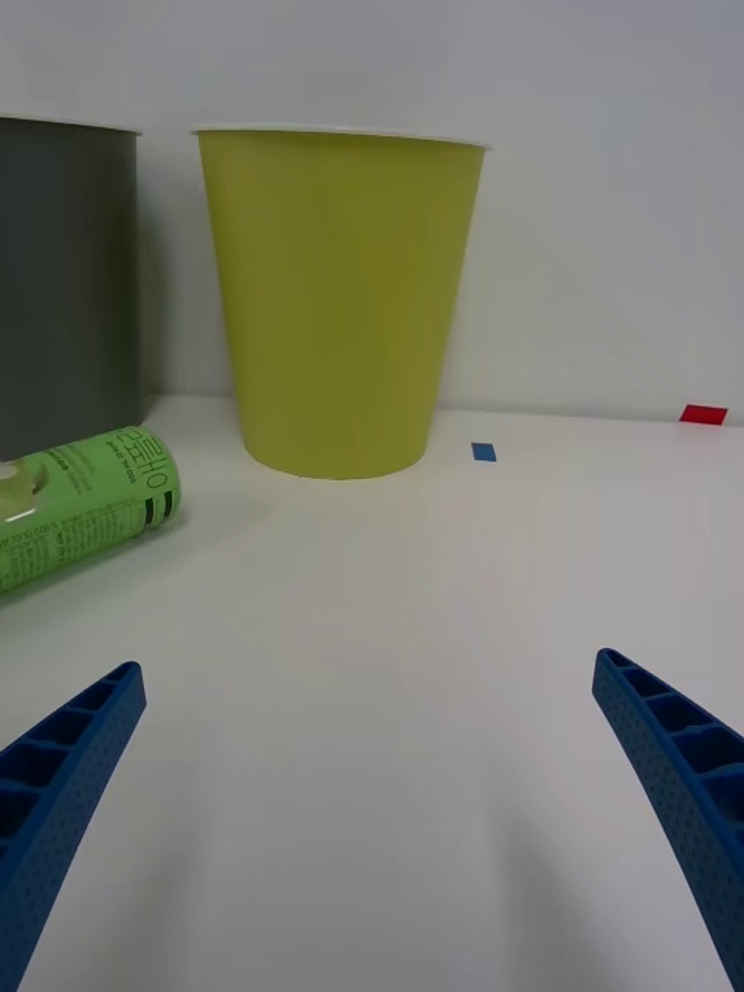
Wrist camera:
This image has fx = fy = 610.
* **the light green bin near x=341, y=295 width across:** 16.8 centimetres
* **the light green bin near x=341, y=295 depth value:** 39.0 centimetres
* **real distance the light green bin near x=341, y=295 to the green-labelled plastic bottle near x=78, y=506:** 20.4 centimetres
